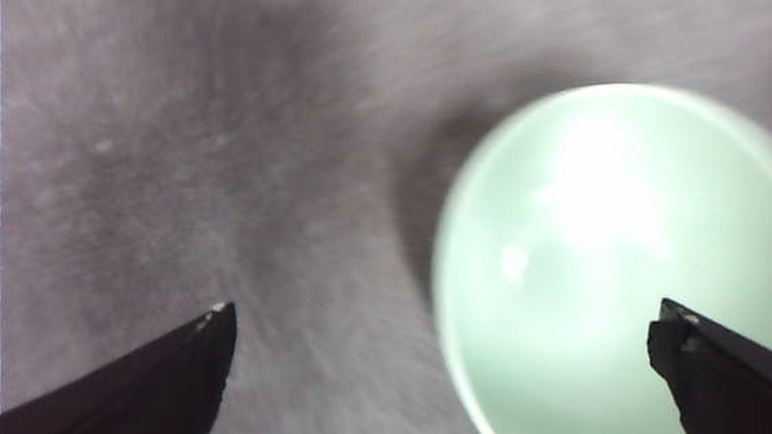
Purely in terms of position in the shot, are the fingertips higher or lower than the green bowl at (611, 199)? lower
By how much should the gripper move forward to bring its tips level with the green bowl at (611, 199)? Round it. 0.12 m
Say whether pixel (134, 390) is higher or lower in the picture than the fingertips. lower
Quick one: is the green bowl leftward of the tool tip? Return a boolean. false
